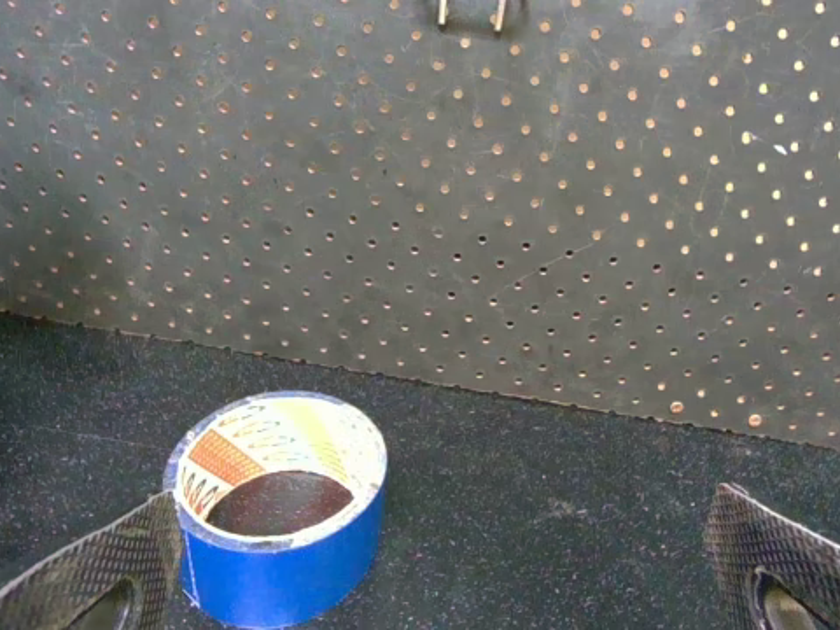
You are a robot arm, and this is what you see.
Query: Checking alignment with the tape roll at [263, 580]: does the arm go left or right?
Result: Left
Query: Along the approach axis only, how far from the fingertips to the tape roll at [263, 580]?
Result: 0.067 metres
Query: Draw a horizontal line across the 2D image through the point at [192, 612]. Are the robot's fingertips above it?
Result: Yes
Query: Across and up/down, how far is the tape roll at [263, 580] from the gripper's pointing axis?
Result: 0.069 metres left, then 0.112 metres down
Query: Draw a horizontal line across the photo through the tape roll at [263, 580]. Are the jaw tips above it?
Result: Yes
